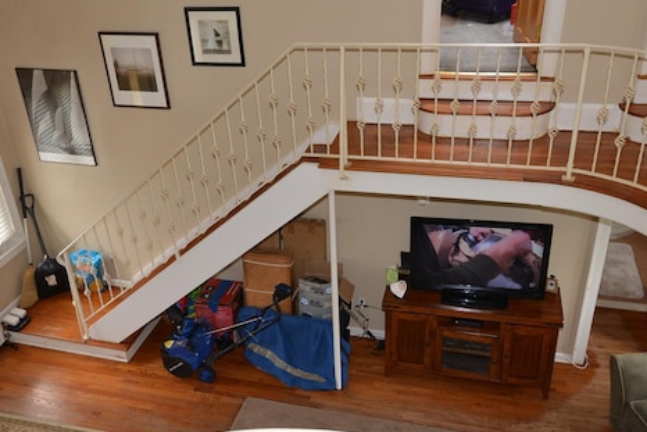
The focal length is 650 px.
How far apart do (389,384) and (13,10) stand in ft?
15.6

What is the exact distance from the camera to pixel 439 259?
5.63 m

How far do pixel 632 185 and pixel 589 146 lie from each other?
0.84 meters

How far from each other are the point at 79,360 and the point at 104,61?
2.84 metres

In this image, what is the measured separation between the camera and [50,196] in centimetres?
670

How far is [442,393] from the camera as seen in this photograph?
18.4 feet

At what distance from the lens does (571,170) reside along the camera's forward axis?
4176 mm

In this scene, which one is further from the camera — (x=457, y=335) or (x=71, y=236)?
(x=71, y=236)

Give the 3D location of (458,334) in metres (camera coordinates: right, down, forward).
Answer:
(1.15, 1.01, 5.52)

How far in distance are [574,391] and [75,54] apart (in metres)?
5.34

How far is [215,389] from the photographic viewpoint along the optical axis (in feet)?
18.7

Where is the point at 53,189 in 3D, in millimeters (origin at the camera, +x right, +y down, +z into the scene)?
(-2815, -275, 6652)

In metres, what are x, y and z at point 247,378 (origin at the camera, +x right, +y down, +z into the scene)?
(-0.69, 1.48, 5.82)

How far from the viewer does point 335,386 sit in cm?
563

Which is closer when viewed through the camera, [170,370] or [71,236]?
[170,370]

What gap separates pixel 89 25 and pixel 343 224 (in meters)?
2.87

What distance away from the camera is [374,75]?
5341mm

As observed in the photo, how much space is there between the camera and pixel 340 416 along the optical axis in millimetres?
5337

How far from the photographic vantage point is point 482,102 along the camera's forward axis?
5.21 meters

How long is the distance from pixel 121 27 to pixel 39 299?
3.04 meters
